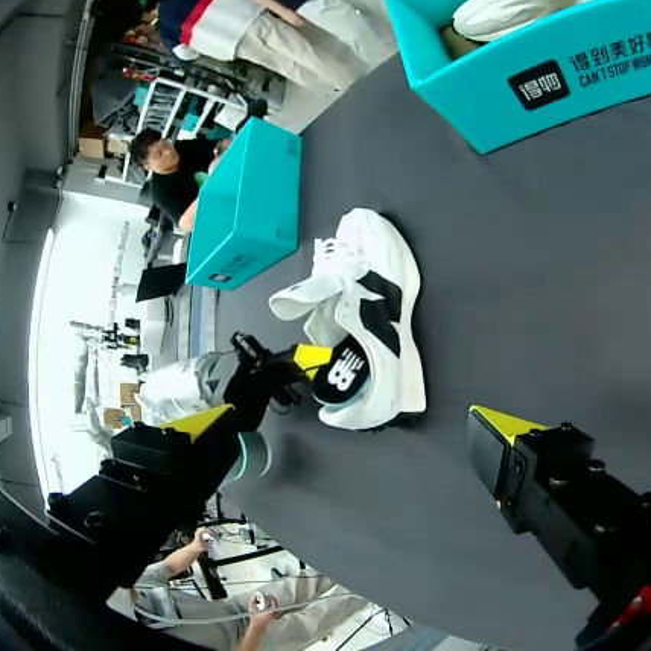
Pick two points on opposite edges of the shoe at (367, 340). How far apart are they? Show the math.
Physical size ≈ 24.5 cm
Edges: (322, 239), (401, 415)
Size in the image = √((401 − 322)² + (415 − 239)²) = 193 px
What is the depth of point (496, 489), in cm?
6.9
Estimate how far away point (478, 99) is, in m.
0.255
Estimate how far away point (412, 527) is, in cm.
33.6
